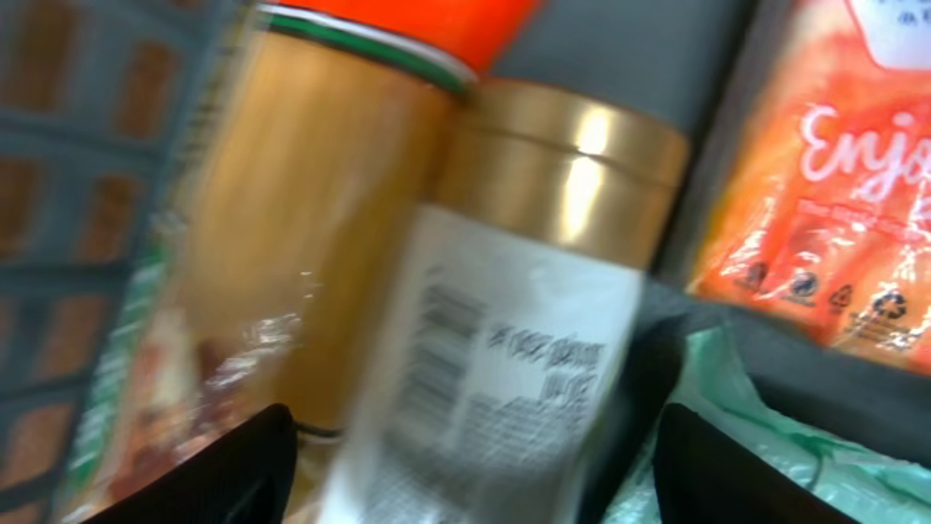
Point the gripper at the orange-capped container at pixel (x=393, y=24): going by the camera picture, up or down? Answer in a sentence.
To aim directly at the orange-capped container at pixel (x=393, y=24), the end effector must shift, in its own camera frame, up.
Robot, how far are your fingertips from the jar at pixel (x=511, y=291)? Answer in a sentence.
The separation between the fingertips and the jar at pixel (x=511, y=291) measures 3.4 centimeters.
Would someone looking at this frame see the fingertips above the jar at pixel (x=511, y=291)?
No.
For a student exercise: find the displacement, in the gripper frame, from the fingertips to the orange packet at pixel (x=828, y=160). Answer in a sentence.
In the end effector's own frame, reaching the orange packet at pixel (x=828, y=160) takes a move of 6.5 centimeters right, 5.2 centimeters up and 1.2 centimeters forward.
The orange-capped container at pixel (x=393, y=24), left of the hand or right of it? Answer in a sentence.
To bring the tool in line with the orange-capped container at pixel (x=393, y=24), nudge it left.
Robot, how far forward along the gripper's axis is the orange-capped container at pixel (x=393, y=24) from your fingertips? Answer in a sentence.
The remaining forward travel before the fingers are even with the orange-capped container at pixel (x=393, y=24) is 3.3 centimeters.
